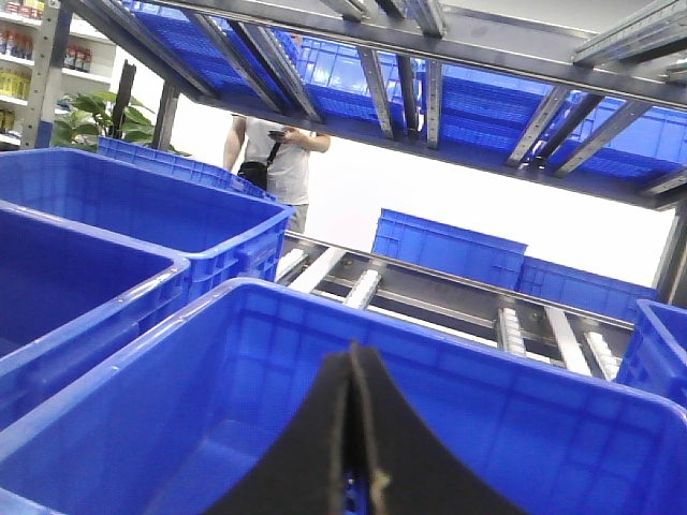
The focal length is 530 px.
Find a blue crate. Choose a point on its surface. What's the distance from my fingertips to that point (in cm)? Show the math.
Where the fingertips would meet: pixel (353, 390), depth ≈ 11.7 cm
Blue crate: pixel (464, 252), depth ≈ 154.4 cm
Ahead = object depth - fingertip depth = 154.4 - 11.7 = 142.7 cm
Right of the fingertips ≈ 35.9 cm
Down from the fingertips ≈ -1.0 cm
Distance = √(ahead² + right² + down²) = √(142.7² + 35.9² + (-1.0)²) = 147.1 cm
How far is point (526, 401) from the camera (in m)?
0.483
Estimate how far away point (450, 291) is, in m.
1.177
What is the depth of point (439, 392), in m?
0.500
